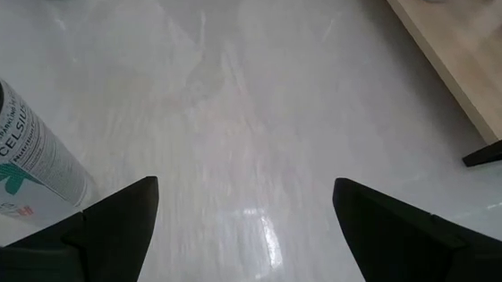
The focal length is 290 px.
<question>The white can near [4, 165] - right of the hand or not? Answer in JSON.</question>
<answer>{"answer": false}</answer>
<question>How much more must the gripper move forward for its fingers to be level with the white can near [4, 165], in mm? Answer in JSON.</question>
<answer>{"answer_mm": 28}</answer>
